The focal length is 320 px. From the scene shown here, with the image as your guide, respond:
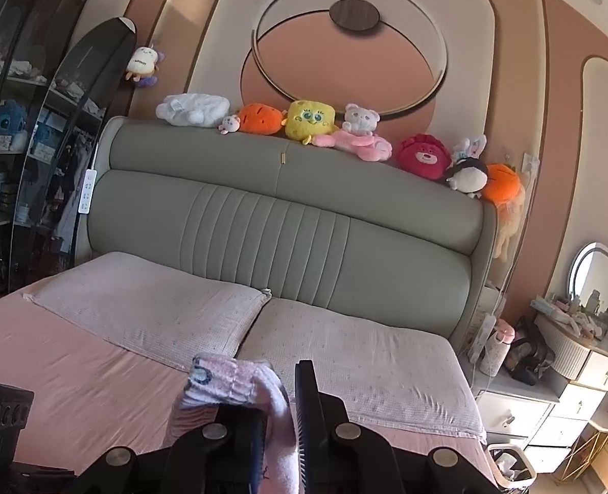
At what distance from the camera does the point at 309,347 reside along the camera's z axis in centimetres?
79.3

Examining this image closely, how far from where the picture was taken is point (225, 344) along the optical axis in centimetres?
73.6

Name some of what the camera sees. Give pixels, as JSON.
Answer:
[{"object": "glass-door wardrobe", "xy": [5, 162]}]

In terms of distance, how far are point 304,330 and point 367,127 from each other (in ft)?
2.401

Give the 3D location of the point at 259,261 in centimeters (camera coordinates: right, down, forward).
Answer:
(-14.2, 4.6, 100.9)

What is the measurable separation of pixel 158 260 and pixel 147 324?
0.379 m

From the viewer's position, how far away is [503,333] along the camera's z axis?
2.894 ft

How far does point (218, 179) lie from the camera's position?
3.526ft

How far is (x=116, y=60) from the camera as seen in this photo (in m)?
1.489

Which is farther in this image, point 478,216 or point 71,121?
point 71,121

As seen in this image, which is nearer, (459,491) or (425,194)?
(459,491)

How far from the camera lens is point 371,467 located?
0.061 meters

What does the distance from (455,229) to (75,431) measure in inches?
47.50

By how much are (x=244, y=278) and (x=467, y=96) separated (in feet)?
3.720

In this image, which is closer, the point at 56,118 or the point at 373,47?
the point at 373,47

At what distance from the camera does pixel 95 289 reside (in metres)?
0.791

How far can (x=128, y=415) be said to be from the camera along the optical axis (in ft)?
1.547

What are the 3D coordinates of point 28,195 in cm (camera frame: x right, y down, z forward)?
(-158.3, -37.2, 129.8)
